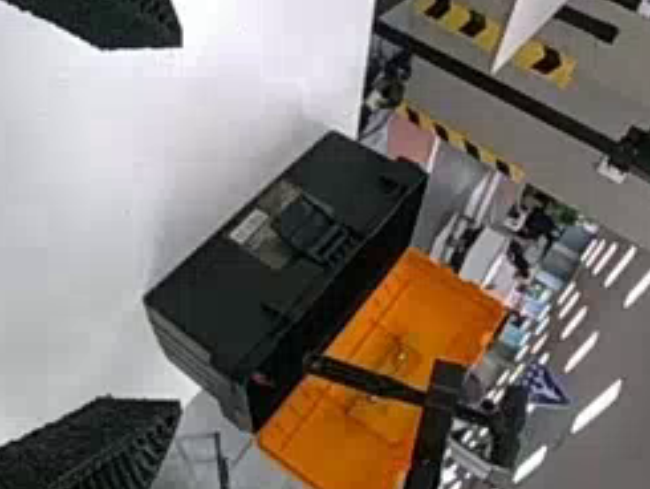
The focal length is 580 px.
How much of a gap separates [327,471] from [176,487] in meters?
3.22

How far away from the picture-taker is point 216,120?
0.56 metres

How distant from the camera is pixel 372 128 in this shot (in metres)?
2.89

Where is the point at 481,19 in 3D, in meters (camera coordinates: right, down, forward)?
(0.704, -1.010, 2.483)

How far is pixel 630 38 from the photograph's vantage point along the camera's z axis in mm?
2455

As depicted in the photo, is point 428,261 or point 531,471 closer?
point 428,261

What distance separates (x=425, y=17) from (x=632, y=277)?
6.75 metres

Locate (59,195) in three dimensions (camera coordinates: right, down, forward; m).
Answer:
(-0.195, -0.037, 0.455)

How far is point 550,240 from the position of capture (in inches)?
403.36

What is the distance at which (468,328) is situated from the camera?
83.7 cm

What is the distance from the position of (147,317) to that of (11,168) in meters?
0.28

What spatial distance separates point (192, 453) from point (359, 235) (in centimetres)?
322.7

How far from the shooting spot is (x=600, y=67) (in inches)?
94.94

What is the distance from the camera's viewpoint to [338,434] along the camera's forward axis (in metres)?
0.75

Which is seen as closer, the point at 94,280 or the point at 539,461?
the point at 94,280

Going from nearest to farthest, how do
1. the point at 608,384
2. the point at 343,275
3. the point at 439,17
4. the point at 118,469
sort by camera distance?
1. the point at 118,469
2. the point at 343,275
3. the point at 439,17
4. the point at 608,384

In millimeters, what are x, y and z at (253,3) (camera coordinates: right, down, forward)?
(-62, -212, 510)

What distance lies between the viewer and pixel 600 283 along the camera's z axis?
30.458ft

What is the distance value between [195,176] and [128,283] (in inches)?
4.81

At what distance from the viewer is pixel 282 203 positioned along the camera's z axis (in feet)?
2.26

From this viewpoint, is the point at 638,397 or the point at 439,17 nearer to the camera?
the point at 439,17

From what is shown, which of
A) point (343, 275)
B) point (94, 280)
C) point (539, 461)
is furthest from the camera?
point (539, 461)

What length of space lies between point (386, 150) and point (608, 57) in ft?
4.26
